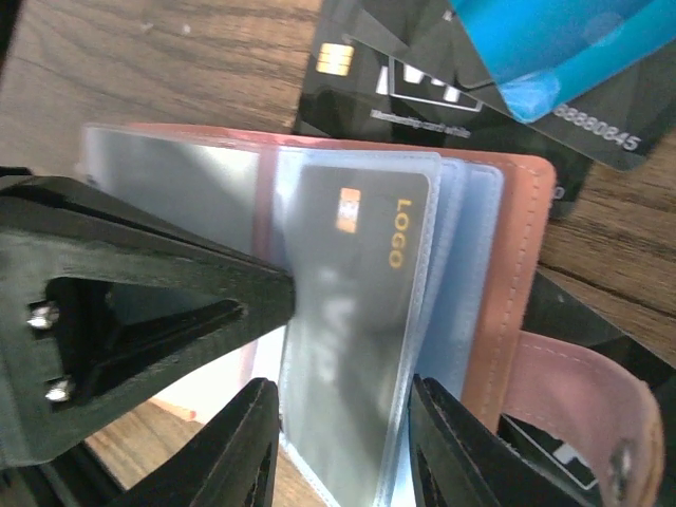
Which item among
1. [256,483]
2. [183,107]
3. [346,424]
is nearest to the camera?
[256,483]

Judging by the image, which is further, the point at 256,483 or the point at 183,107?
the point at 183,107

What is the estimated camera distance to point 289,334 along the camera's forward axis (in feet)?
0.414

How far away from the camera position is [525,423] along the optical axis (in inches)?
3.97

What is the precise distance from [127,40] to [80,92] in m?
0.045

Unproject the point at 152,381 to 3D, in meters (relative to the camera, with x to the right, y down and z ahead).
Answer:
(-0.051, 0.036, 0.115)

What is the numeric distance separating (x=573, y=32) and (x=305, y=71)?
0.074 meters

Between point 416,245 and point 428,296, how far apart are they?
1.2 centimetres

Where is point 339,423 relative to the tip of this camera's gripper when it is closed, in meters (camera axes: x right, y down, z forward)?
(-0.001, 0.010, 0.013)

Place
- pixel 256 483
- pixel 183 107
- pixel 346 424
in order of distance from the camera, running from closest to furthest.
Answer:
1. pixel 256 483
2. pixel 346 424
3. pixel 183 107

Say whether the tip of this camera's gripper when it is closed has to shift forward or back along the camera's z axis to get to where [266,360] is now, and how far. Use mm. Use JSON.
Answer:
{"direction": "forward", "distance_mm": 39}

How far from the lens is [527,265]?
0.092m

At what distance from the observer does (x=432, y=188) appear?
3.48 inches

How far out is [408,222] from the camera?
3.66 inches

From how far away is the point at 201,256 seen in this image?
0.110 m

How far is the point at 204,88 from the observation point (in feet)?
0.512

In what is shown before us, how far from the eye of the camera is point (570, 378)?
9.1 centimetres

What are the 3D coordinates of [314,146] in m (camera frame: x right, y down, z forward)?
(-0.007, -0.033, 0.126)

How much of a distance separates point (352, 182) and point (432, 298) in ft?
0.118

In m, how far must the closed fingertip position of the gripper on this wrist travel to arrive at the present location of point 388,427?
0.014

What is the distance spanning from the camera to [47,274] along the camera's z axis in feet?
0.300

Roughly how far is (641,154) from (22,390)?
0.486 ft

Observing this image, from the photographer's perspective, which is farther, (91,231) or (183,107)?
(183,107)

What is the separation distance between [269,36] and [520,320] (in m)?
0.118

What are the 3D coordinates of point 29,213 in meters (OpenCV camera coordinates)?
(-0.070, -0.009, 0.093)

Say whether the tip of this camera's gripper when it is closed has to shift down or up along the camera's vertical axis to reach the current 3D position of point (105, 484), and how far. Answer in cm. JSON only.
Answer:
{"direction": "down", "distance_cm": 10.0}
